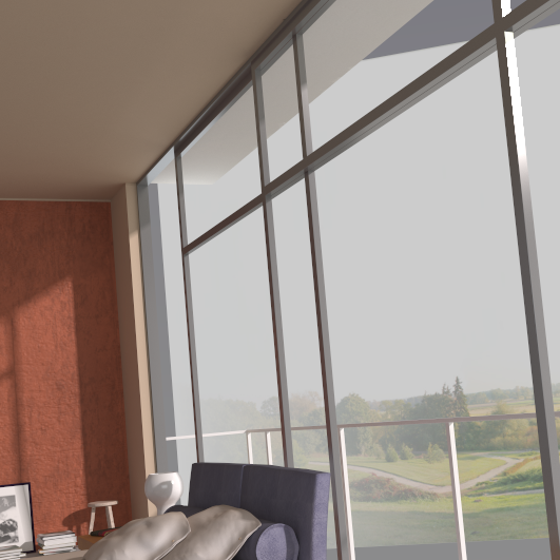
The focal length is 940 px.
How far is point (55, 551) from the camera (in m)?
7.21
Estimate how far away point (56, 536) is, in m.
7.22
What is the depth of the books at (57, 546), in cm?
722.2
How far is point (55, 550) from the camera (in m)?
7.19
